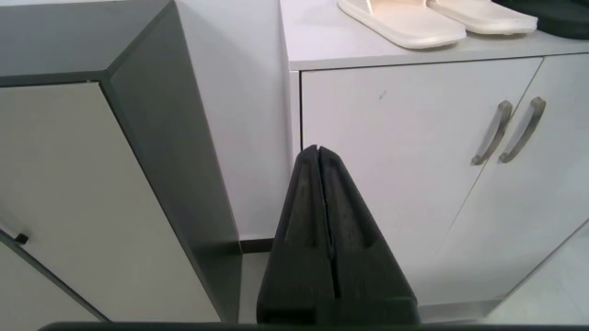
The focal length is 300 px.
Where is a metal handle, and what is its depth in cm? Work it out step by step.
Position in the image: (538, 104)
Edges: (505, 163), (542, 99)
Apparent span = √((542 − 505)² + (163 − 99)²) = 74 px
Actual span ≈ 8.4 cm
Depth = focal length × actual span / apparent span = 300 × 8.4 / 74 = 34.1 cm
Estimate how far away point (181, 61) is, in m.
0.490
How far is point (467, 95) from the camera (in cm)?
31.0
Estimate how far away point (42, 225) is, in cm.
41.6
